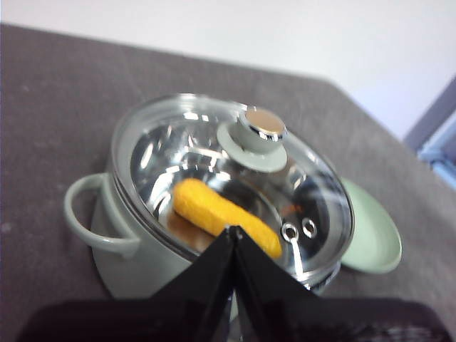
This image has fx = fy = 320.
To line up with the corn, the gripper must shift left.
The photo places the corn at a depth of 33.9 cm.
